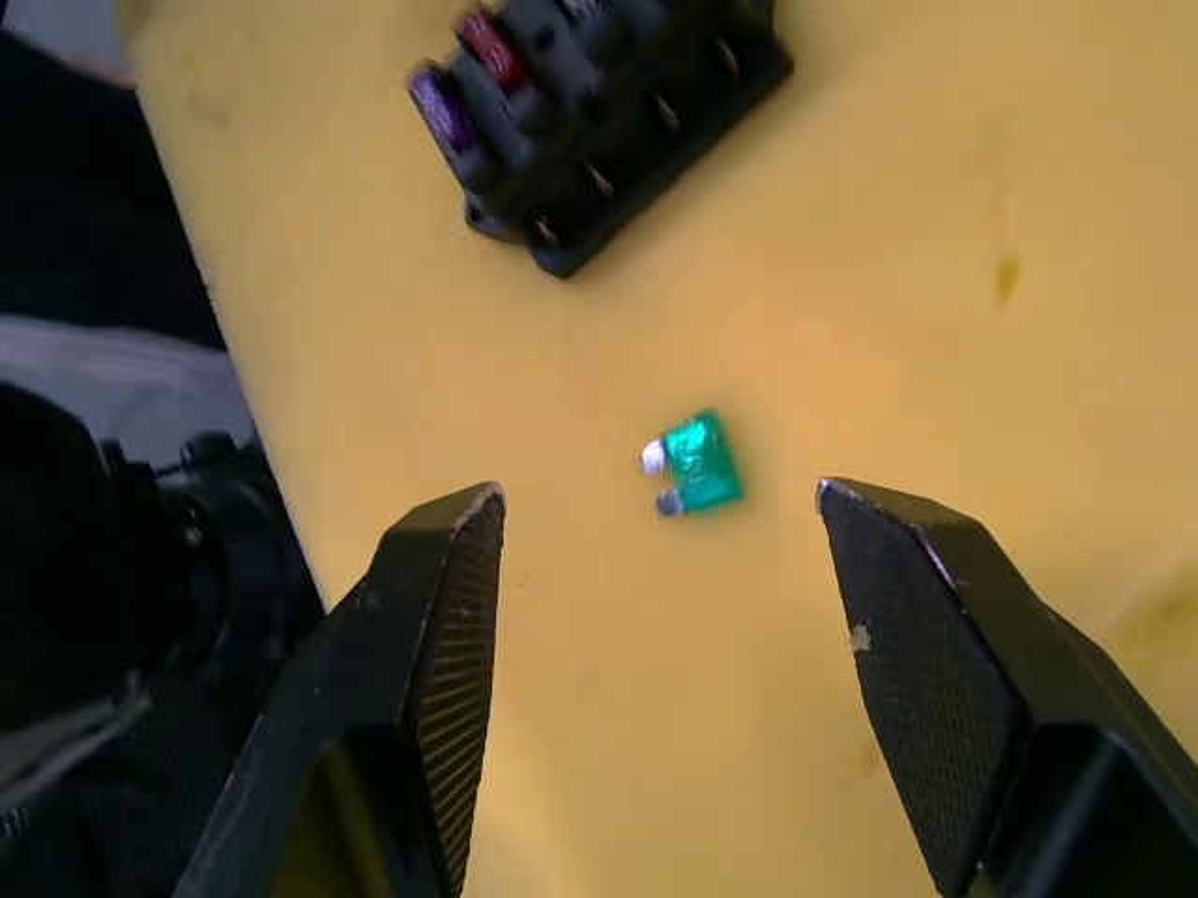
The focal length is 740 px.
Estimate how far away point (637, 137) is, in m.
0.143
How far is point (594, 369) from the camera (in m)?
0.161
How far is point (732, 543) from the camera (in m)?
0.139
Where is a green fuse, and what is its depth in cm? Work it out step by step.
Position in the image: (695, 463)
Edge pixels: (677, 428), (704, 509)
Size in the image = sqrt((704 - 677)^2 + (509 - 428)^2) = 85 px
True size ≈ 1.6 cm
Depth = focal length * true size / size in the image = 740 * 1.6 / 85 = 13.9 cm
